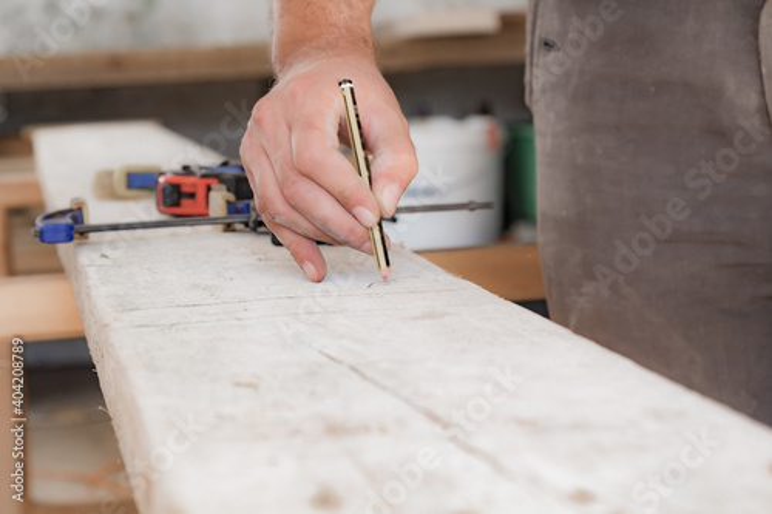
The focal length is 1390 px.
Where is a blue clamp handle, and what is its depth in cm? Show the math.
Pixel: (59, 226)
Opposite edges: (34, 235), (84, 216)
Span in the image = √((84 - 34)² + (235 - 216)²) = 53 px
Physical span ≈ 4.8 cm
Distance = focal length × physical span / span in the image = 1390 × 4.8 / 53 = 125.9 cm
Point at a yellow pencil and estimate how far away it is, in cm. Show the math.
Pixel: (363, 172)
Opposite edges: (345, 79), (385, 278)
Span in the image = √((385 - 345)² + (278 - 79)²) = 203 px
Physical span ≈ 16.2 cm
Distance = focal length × physical span / span in the image = 1390 × 16.2 / 203 = 110.9 cm
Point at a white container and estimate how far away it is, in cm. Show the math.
Pixel: (453, 182)
Opposite edges: (436, 249), (473, 116)
Span in the image = √((473 - 436)² + (249 - 116)²) = 138 px
Physical span ≈ 22.9 cm
Distance = focal length × physical span / span in the image = 1390 × 22.9 / 138 = 230.7 cm
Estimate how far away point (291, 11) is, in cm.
129.8
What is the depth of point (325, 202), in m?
1.116
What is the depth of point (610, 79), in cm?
144.9
